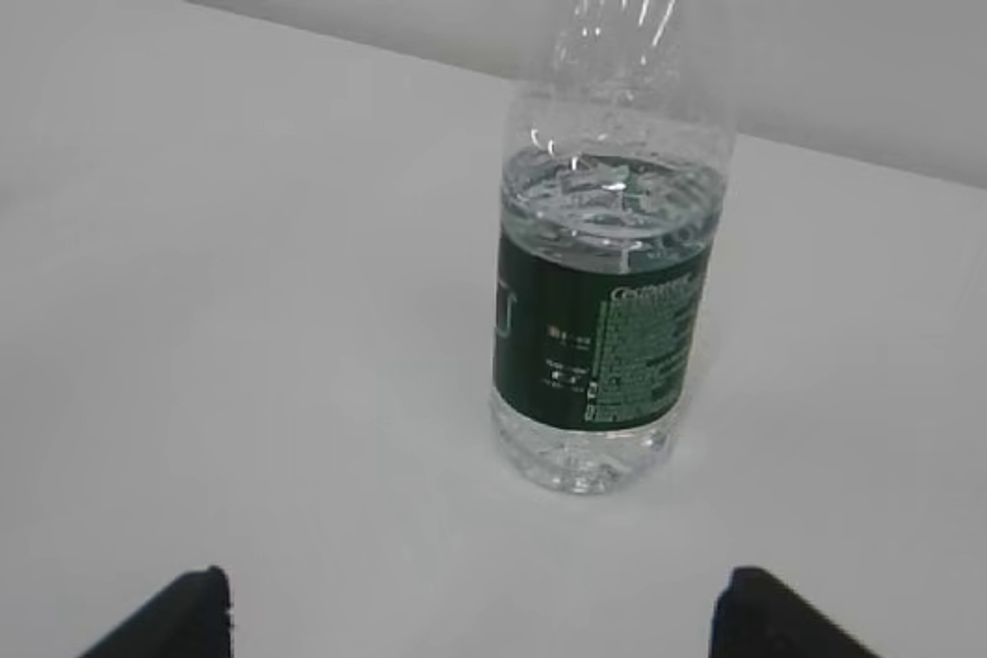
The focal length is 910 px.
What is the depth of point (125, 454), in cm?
29.3
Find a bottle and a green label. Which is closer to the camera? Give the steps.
Bottle: pixel (618, 131), depth: about 22.3 cm
Green label: pixel (593, 344), depth: about 24.7 cm
Comparison: 22.3 < 24.7
Closer to the camera: bottle
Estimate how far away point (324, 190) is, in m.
0.43
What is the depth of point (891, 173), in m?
0.46
